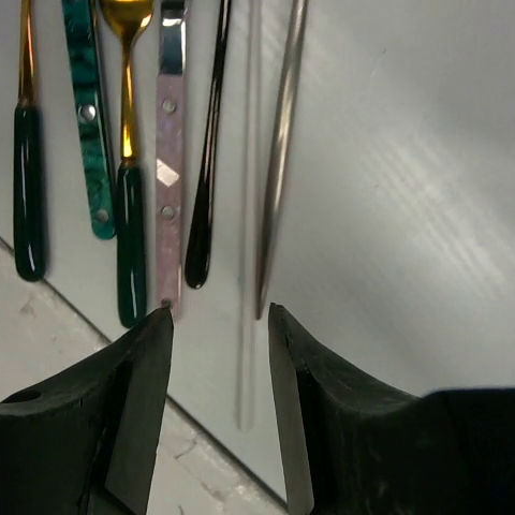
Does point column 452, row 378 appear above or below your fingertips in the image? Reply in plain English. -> In the image, point column 452, row 378 is below the fingertips.
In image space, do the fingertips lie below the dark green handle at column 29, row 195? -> Yes.
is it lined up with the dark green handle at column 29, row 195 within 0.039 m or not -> no
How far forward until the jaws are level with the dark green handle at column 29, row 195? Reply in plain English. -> The remaining forward travel before the fingers are even with the dark green handle at column 29, row 195 is 69 mm.
